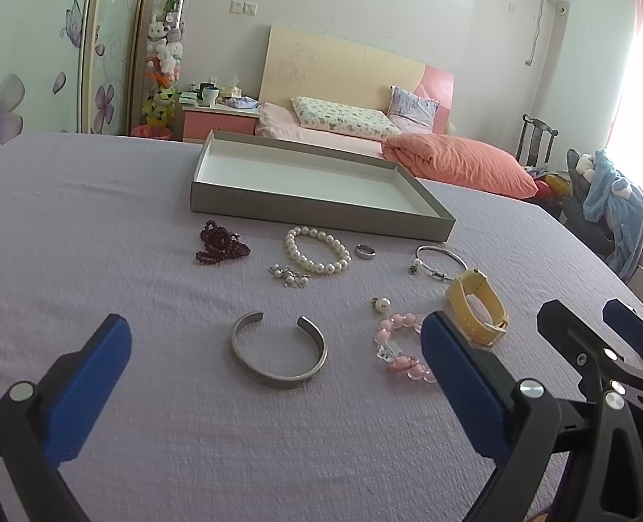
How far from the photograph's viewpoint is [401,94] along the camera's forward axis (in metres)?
2.23

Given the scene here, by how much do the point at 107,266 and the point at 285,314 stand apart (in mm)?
154

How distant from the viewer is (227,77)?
6.665 feet

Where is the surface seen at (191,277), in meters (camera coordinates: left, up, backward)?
(0.106, -0.015, -0.273)

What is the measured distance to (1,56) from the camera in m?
0.51

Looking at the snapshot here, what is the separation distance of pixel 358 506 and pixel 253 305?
0.552 ft

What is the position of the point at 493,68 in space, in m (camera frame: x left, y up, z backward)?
(-1.577, 1.608, -2.450)

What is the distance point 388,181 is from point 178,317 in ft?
1.47

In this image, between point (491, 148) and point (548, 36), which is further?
point (548, 36)

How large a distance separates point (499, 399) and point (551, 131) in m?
3.25

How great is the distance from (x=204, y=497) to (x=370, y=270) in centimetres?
26.0

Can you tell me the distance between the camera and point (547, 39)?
2377mm

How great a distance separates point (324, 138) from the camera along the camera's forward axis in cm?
182.1

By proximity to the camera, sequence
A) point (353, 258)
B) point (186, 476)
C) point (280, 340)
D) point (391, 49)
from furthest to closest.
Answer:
point (391, 49), point (353, 258), point (280, 340), point (186, 476)

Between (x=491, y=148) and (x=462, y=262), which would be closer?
(x=462, y=262)

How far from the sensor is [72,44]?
0.91m

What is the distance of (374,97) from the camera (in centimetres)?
229.9

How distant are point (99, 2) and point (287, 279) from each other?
1544 millimetres

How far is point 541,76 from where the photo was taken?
8.528 feet

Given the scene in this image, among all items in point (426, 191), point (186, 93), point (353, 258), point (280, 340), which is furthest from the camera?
point (186, 93)

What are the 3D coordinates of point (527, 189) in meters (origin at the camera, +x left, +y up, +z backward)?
(-1.049, 0.324, -1.513)

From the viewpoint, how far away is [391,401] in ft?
0.74

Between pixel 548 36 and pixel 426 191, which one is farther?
pixel 548 36
